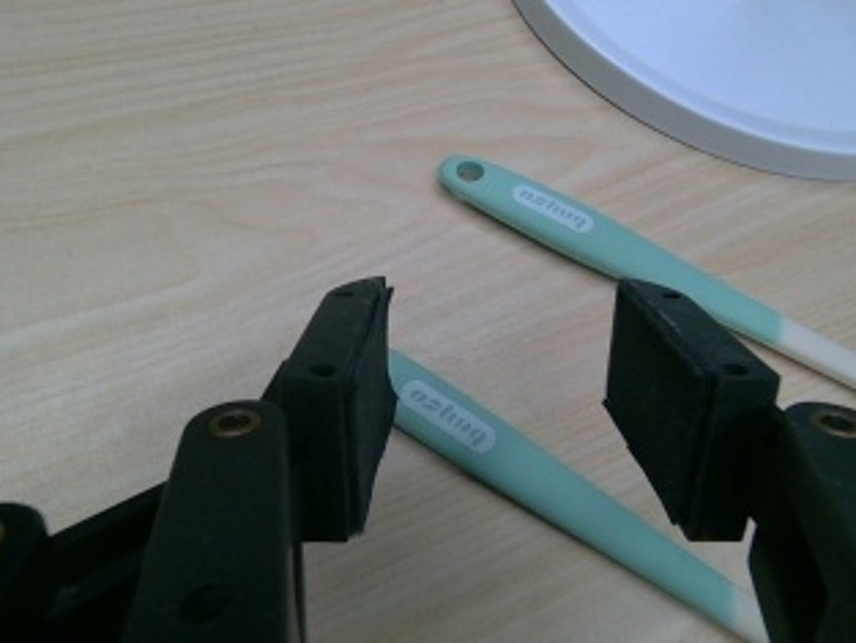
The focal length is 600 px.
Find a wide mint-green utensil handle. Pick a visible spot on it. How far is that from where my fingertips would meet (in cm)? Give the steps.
Where the fingertips would meet: pixel (512, 368), depth ≈ 11.4 cm
Wide mint-green utensil handle: pixel (520, 201), depth ≈ 16.8 cm
Forward = object depth - fingertip depth = 16.8 - 11.4 = 5.4 cm
Right of the fingertips ≈ 0.7 cm
Down from the fingertips ≈ -4.3 cm
Total distance = sqrt(forward^2 + right^2 + down^2) = sqrt(5.4^2 + 0.7^2 + (-4.3)^2) = 6.9 cm
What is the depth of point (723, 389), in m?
0.078
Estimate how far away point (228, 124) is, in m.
0.175
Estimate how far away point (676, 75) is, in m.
0.198
